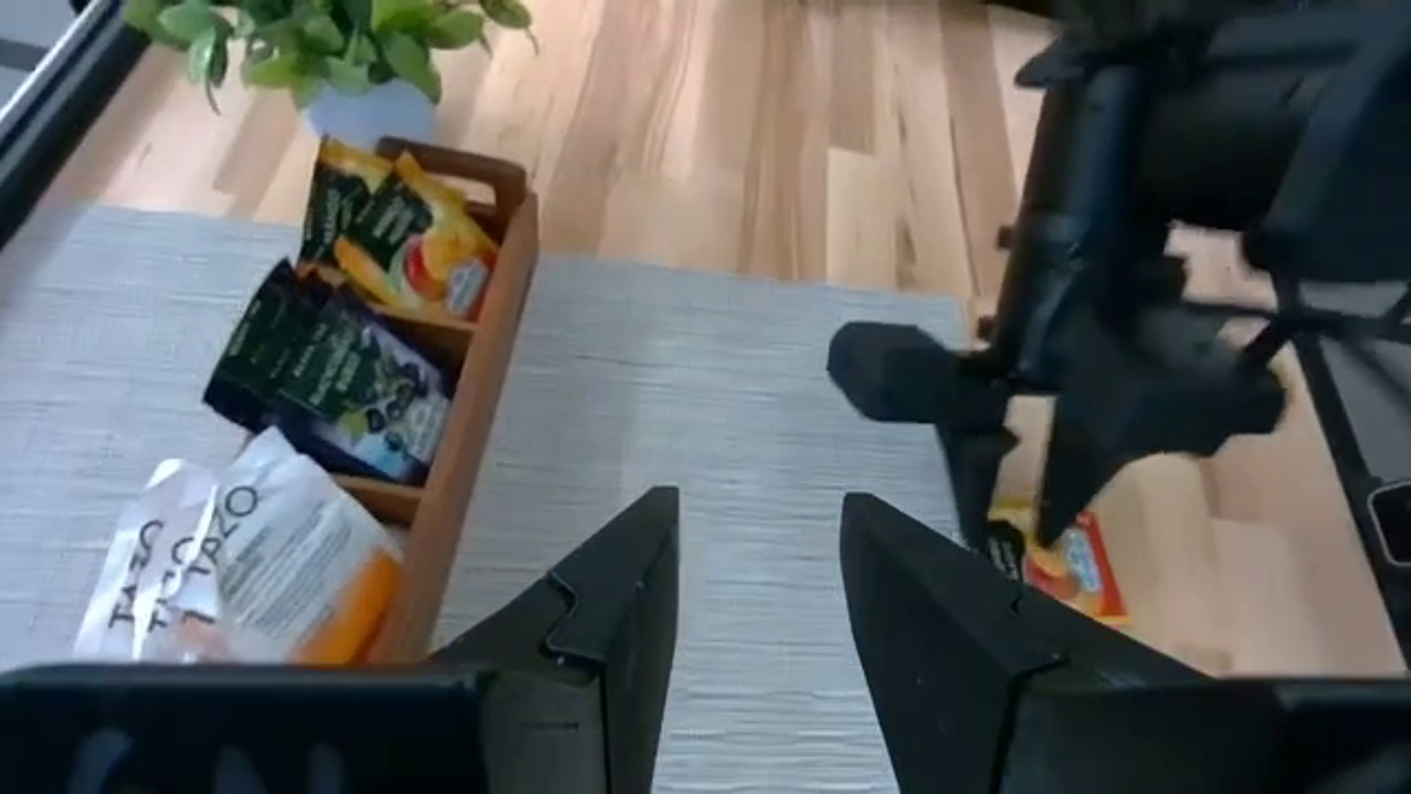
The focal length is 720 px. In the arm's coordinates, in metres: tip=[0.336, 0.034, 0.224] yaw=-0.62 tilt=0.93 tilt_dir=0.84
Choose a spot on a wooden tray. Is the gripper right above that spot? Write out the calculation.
Wooden tray: pixel (453, 420)
Going straight down, the gripper lands at: (659, 735)
Offset right in the picture ~ -0.093 m
Offset up in the picture ~ 0.107 m
Picture right, in the arm's axes = (cos(yaw), sin(yaw)) = (cos(-0.62), sin(-0.62)) = (0.814, -0.581)
Picture up, in the arm's axes = (-sin(yaw), cos(yaw)) = (0.581, 0.814)
Move = offset right * picture right + offset up * picture up = -0.093 * (0.814, -0.581) + 0.107 * (0.581, 0.814) = (-0.014, 0.141) m
Goal = tip + move = (0.336, 0.034) + (-0.014, 0.141) = (0.322, 0.175) m
Distance to move = sqrt((-0.014)**2 + 0.141**2) = 0.142 m
Lined up (within 0.02 m)? 0.142 >= 0.02, so no
